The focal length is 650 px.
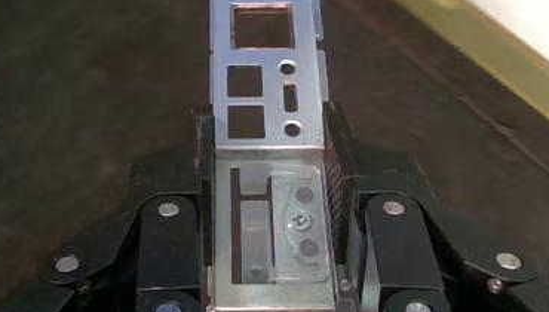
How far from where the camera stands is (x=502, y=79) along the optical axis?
0.346 metres

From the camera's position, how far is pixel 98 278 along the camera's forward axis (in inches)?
4.21

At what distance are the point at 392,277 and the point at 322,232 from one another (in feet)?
0.151

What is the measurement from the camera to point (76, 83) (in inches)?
10.52

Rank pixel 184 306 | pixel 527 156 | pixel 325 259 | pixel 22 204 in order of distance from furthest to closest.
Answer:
pixel 527 156 → pixel 22 204 → pixel 325 259 → pixel 184 306

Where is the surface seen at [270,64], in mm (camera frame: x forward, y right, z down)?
(169, -1, -24)

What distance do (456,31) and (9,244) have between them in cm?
24.8

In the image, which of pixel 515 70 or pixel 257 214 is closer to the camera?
pixel 257 214

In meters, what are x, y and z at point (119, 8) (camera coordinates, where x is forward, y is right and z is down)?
(0.292, -0.072, -0.068)

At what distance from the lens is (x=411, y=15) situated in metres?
0.345

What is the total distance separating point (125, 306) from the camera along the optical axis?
0.114 m

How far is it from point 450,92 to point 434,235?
0.727 ft

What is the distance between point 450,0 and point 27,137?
9.33 inches

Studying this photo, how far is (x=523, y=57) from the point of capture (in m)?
0.357

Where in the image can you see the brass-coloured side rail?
(490, 11)

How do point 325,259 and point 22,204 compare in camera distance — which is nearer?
point 325,259

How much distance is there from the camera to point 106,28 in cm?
28.4

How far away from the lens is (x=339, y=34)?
32.0 cm
